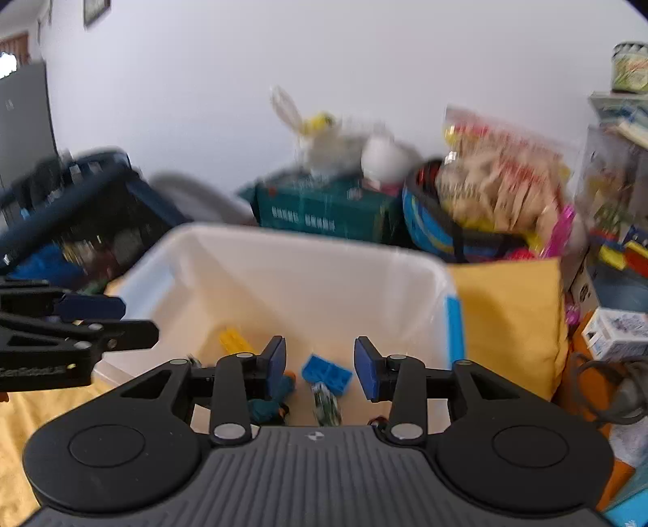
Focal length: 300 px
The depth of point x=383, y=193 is 50.3 cm.
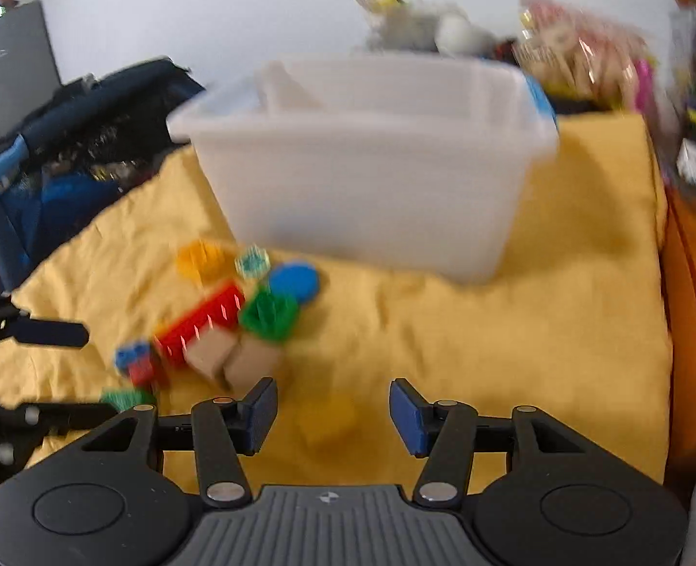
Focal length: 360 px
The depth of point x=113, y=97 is 47.2 cm.
